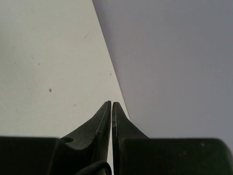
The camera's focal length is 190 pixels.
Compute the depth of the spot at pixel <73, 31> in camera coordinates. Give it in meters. Approx. 0.42 m
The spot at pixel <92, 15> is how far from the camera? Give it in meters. Approx. 0.47 m
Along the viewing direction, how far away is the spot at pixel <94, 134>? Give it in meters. Approx. 0.08 m
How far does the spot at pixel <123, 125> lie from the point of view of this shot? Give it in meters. Approx. 0.10 m
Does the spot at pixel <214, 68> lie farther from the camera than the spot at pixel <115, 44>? No
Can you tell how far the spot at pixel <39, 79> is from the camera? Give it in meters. Approx. 0.35 m
